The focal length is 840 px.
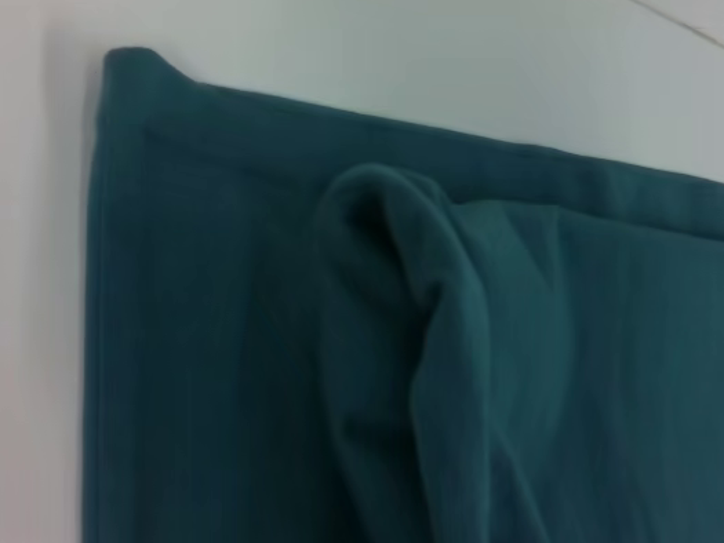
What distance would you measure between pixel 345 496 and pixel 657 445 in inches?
4.86

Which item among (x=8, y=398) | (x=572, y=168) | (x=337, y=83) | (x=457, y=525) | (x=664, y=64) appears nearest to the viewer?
(x=8, y=398)

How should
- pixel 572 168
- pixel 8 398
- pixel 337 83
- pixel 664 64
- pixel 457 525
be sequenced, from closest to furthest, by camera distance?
1. pixel 8 398
2. pixel 457 525
3. pixel 337 83
4. pixel 572 168
5. pixel 664 64

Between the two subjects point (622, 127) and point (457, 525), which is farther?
point (622, 127)

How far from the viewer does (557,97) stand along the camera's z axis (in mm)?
317

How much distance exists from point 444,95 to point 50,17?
0.129 metres

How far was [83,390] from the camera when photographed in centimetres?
19.7

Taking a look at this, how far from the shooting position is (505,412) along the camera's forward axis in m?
0.256

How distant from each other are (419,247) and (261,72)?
7.0cm

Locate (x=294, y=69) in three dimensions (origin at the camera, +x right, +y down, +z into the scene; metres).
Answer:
(-0.020, -0.061, 0.254)

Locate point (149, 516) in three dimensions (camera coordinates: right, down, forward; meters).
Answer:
(-0.049, 0.057, 0.194)

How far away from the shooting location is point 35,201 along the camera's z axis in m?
0.201

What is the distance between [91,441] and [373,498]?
0.245 ft

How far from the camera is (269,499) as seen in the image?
21.1 cm

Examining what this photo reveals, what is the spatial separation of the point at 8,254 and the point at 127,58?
6.0 centimetres

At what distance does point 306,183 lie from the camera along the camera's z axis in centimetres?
24.2

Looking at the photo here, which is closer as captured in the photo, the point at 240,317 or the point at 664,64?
the point at 240,317

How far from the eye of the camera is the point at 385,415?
0.229 metres

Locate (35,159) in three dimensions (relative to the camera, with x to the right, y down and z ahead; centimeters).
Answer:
(-8.0, -2.8, 20.4)

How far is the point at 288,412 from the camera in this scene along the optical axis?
0.221 metres

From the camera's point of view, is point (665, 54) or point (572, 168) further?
point (665, 54)

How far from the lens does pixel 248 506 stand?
0.208 m

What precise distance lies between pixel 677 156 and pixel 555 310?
0.364 feet
